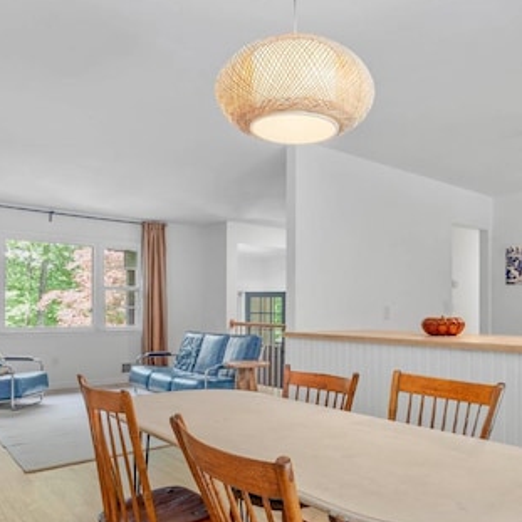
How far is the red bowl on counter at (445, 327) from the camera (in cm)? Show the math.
Opposite edges: (420, 326), (465, 326)
Physical size ≈ 26.9 cm
Size in pixels = 465 - 420 = 45 px
Focal length ≈ 530 px
Distance = focal length * physical size / size in pixels = 530 * 26.9 / 45 = 316.8 cm
